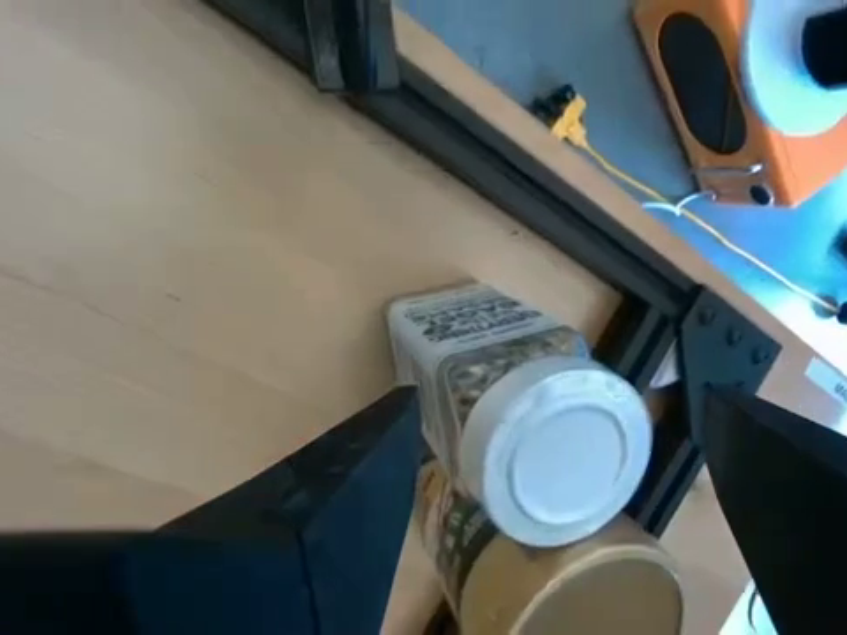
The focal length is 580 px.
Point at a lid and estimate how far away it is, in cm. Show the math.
Pixel: (558, 434)
Opposite edges: (484, 504), (633, 388)
Size in pixels = √((633 - 484)² + (504 - 388)²) = 189 px
Physical size ≈ 4.3 cm
Distance from the camera = focal length × physical size / size in pixels = 580 × 4.3 / 189 = 13.2 cm
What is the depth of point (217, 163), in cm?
18.7
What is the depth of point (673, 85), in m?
1.11
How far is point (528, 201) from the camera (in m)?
0.21
